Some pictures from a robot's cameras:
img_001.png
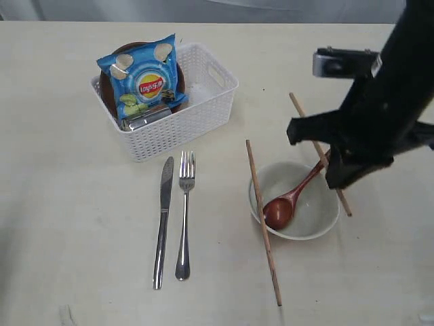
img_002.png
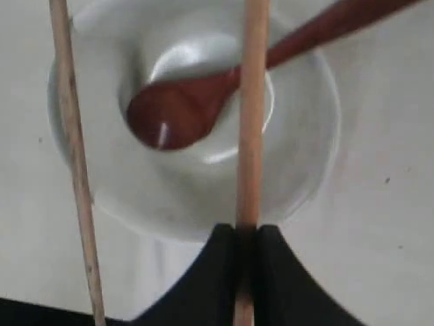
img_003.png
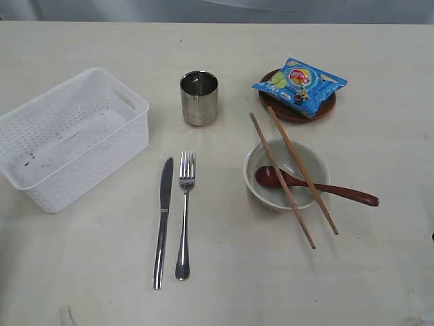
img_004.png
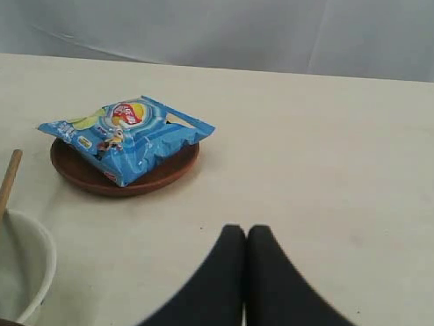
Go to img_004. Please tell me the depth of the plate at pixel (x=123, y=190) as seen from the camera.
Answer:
Approximately 41.0 centimeters.
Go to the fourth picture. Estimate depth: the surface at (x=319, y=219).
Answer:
40.0 centimeters, roughly.
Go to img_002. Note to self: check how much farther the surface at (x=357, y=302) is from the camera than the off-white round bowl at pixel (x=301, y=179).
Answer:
By about 7.5 centimeters.
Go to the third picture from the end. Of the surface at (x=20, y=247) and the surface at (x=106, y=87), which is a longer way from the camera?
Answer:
The surface at (x=20, y=247), it's more distant.
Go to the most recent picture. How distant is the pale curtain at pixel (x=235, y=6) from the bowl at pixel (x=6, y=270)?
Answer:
Estimated: 72.6 centimeters.
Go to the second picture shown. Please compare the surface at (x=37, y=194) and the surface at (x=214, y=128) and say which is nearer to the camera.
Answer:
That would be the surface at (x=214, y=128).
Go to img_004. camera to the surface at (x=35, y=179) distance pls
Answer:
It's roughly 43.1 centimeters from the lens.
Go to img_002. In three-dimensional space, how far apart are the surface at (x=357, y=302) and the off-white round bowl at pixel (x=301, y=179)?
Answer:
About 11.9 centimeters apart.
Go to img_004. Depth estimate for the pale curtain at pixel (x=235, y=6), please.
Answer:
That's 90.3 centimeters.
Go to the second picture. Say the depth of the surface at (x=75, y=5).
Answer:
About 23.0 centimeters from the camera.
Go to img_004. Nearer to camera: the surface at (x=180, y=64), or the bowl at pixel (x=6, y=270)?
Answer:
The bowl at pixel (x=6, y=270) is closer to the camera.
